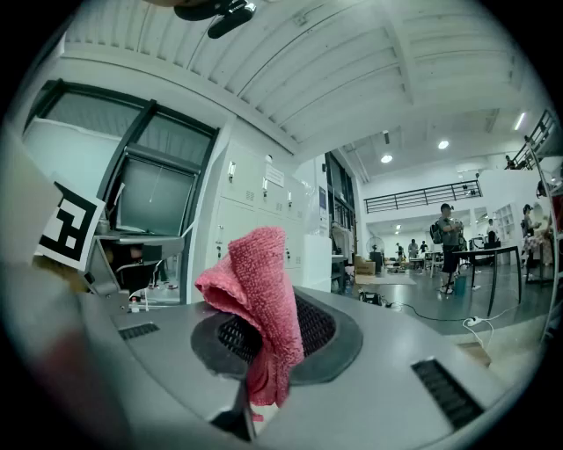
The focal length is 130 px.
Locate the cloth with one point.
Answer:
(253,308)

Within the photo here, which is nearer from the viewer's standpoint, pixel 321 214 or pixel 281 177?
pixel 281 177

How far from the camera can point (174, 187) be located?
1.179 meters

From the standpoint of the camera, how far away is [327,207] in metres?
2.756

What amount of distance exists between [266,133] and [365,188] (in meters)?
4.928

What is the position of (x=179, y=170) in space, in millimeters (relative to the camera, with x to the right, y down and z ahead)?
(-1082, -552, 1151)

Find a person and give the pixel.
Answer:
(449, 242)

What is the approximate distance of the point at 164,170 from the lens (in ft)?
3.510

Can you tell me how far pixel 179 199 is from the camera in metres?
1.241

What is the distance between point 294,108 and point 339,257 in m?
2.514

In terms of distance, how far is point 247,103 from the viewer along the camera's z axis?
133.6 centimetres

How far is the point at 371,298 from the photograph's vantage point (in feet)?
5.569

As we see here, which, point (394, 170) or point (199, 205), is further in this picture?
point (394, 170)

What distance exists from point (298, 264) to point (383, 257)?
4707mm

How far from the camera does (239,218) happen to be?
33.78 inches

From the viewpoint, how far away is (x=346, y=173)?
16.019ft

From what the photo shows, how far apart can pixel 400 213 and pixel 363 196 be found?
1.596m

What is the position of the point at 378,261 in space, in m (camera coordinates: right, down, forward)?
(3.507, 1.402, 4.112)
